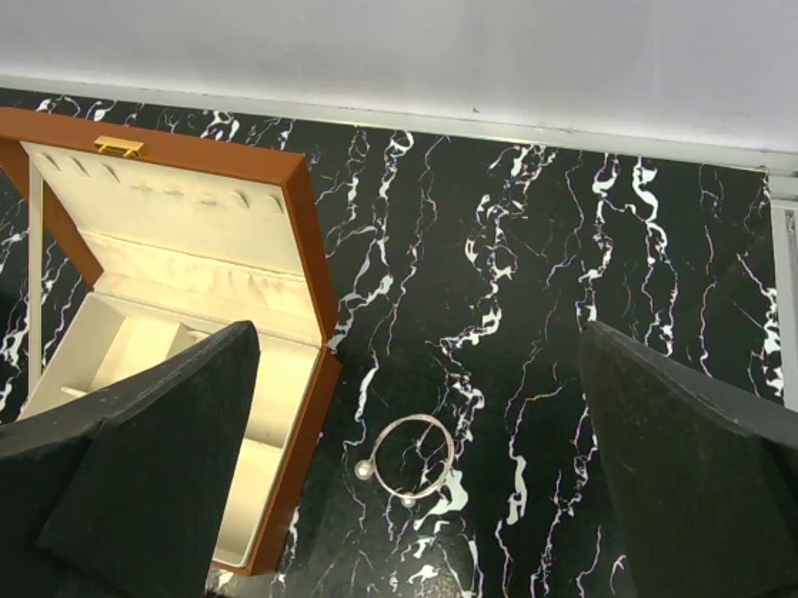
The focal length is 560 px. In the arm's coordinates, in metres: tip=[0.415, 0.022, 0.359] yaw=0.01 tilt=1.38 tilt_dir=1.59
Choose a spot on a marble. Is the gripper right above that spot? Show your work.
Marble: pixel (476, 251)
Going straight down, the gripper lands at: (456, 492)
Gap right in the picture ~ 0.027 m
Gap up in the picture ~ 0.217 m
Picture right, in the arm's axes = (cos(yaw), sin(yaw)) = (cos(0.01), sin(0.01)) = (1.000, 0.010)
Picture up, in the arm's axes = (-sin(yaw), cos(yaw)) = (-0.010, 1.000)
Move = gap right * picture right + gap up * picture up = 0.027 * (1.000, 0.010) + 0.217 * (-0.010, 1.000) = (0.025, 0.217) m
New position = tip + move = (0.415, 0.022) + (0.025, 0.217) = (0.440, 0.239) m
Length of the move = sqrt(0.025**2 + 0.217**2) = 0.218 m
Lined up (within 0.02 m)? 0.218 >= 0.02, so no
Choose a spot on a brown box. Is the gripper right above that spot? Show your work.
Brown box: pixel (190, 234)
Going straight down, the gripper lands at: (456, 492)
Gap right in the picture ~ -0.191 m
Gap up in the picture ~ 0.169 m
Picture right, in the arm's axes = (cos(yaw), sin(yaw)) = (cos(0.01), sin(0.01)) = (1.000, 0.010)
Picture up, in the arm's axes = (-sin(yaw), cos(yaw)) = (-0.010, 1.000)
Move = gap right * picture right + gap up * picture up = -0.191 * (1.000, 0.010) + 0.169 * (-0.010, 1.000) = (-0.193, 0.167) m
New position = tip + move = (0.415, 0.022) + (-0.193, 0.167) = (0.222, 0.189) m
Length of the move = sqrt((-0.193)**2 + 0.167**2) = 0.255 m
Lined up (within 0.02 m)? 0.255 >= 0.02, so no
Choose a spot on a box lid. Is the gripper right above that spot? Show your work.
Box lid: pixel (149, 209)
Going straight down, the gripper lands at: (456, 492)
Gap right in the picture ~ -0.216 m
Gap up in the picture ~ 0.180 m
Picture right, in the arm's axes = (cos(yaw), sin(yaw)) = (cos(0.01), sin(0.01)) = (1.000, 0.010)
Picture up, in the arm's axes = (-sin(yaw), cos(yaw)) = (-0.010, 1.000)
Move = gap right * picture right + gap up * picture up = -0.216 * (1.000, 0.010) + 0.180 * (-0.010, 1.000) = (-0.218, 0.178) m
New position = tip + move = (0.415, 0.022) + (-0.218, 0.178) = (0.197, 0.200) m
Length of the move = sqrt((-0.218)**2 + 0.178**2) = 0.281 m
Lined up (within 0.02 m)? 0.281 >= 0.02, so no
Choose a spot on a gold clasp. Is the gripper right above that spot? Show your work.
Gold clasp: pixel (107, 144)
Going straight down, the gripper lands at: (456, 492)
Gap right in the picture ~ -0.202 m
Gap up in the picture ~ 0.176 m
Picture right, in the arm's axes = (cos(yaw), sin(yaw)) = (cos(0.01), sin(0.01)) = (1.000, 0.010)
Picture up, in the arm's axes = (-sin(yaw), cos(yaw)) = (-0.010, 1.000)
Move = gap right * picture right + gap up * picture up = -0.202 * (1.000, 0.010) + 0.176 * (-0.010, 1.000) = (-0.204, 0.174) m
New position = tip + move = (0.415, 0.022) + (-0.204, 0.174) = (0.211, 0.196) m
Length of the move = sqrt((-0.204)**2 + 0.174**2) = 0.268 m
Lined up (within 0.02 m)? 0.268 >= 0.02, so no
